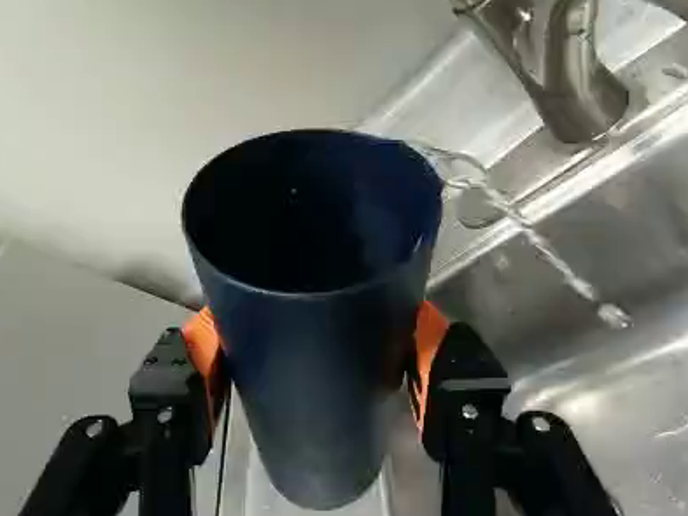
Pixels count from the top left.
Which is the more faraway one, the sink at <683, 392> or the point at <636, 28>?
The sink at <683, 392>
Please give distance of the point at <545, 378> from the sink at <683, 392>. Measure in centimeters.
12 cm
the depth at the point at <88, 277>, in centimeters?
47 cm
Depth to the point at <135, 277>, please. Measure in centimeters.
60 cm
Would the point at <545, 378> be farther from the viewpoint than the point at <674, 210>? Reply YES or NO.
YES
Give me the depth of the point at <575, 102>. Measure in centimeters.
30 cm
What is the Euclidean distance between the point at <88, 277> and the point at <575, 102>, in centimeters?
51 cm
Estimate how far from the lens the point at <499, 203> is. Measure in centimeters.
38 cm
